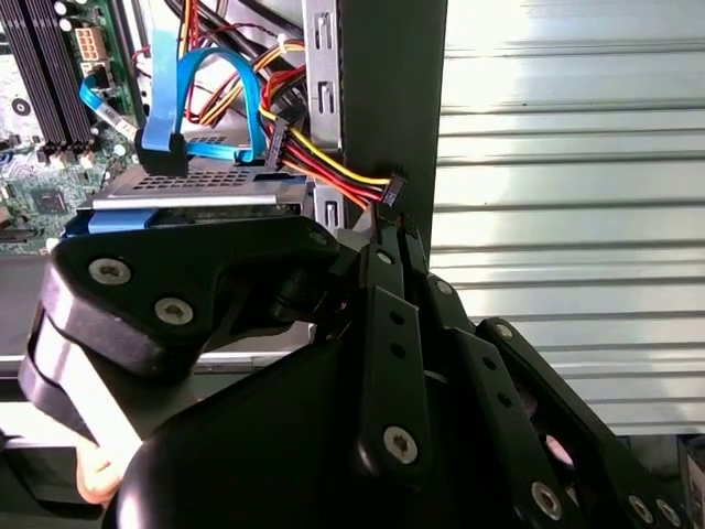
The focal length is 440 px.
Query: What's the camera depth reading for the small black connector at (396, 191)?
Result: Roughly 15.9 centimetres from the viewpoint.
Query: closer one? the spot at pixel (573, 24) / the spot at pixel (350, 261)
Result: The spot at pixel (350, 261), it seems.
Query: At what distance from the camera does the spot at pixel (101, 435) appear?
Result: That's 6.8 centimetres.
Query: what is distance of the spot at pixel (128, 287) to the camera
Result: Close to 7.1 centimetres.
